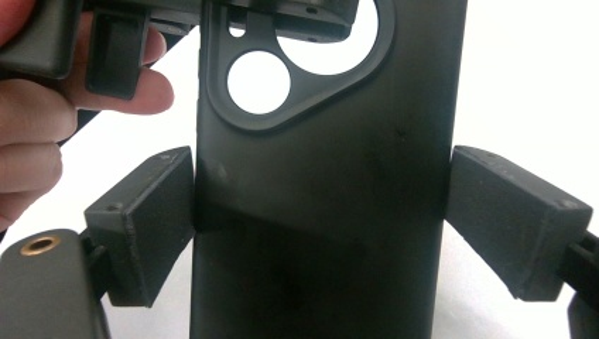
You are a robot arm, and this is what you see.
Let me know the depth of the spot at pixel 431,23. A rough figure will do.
Somewhere near 8 cm.

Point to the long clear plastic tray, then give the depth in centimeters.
I don't see the long clear plastic tray anywhere in the frame.

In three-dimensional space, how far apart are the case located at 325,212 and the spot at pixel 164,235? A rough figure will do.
Approximately 4 cm.

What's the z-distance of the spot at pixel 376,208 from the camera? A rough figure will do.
Depth: 8 cm.

